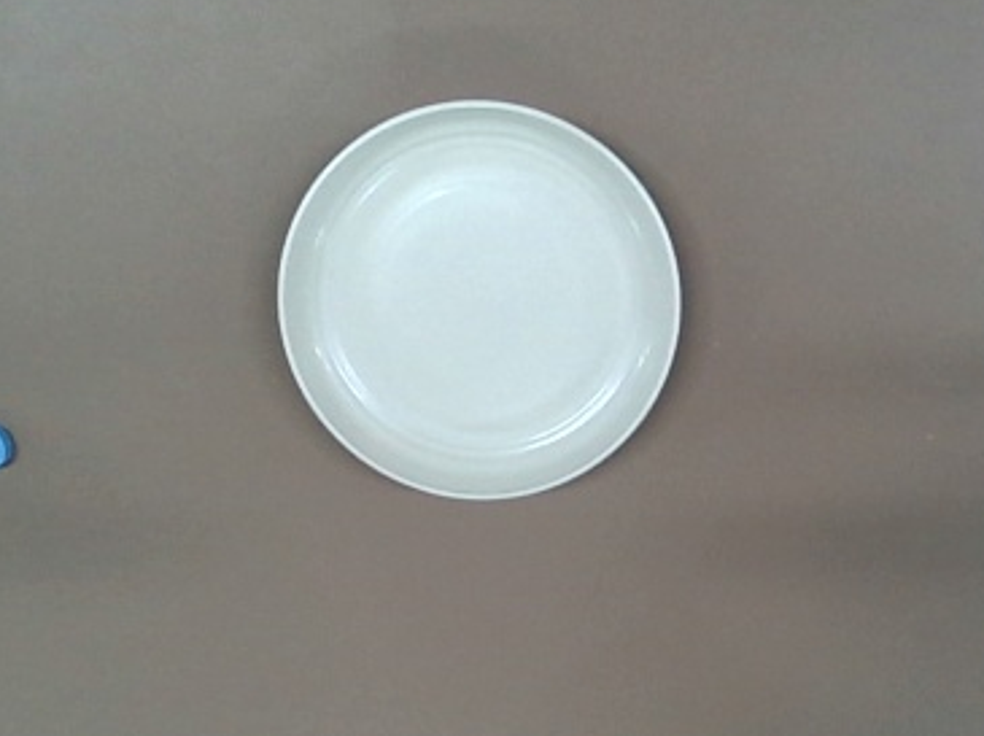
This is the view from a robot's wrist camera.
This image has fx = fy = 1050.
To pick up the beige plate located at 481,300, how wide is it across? approx. 20 cm
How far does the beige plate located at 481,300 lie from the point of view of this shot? approx. 54 cm
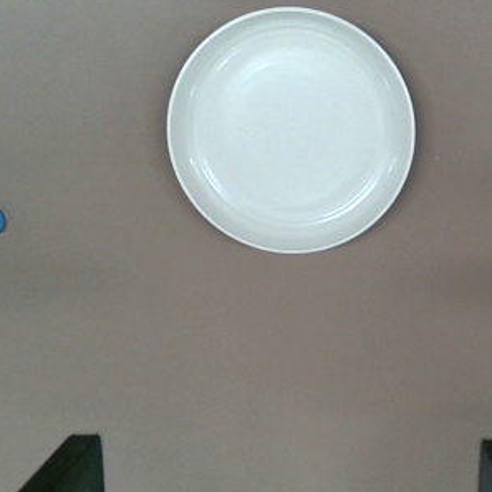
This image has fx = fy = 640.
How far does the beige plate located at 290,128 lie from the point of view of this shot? approx. 53 cm
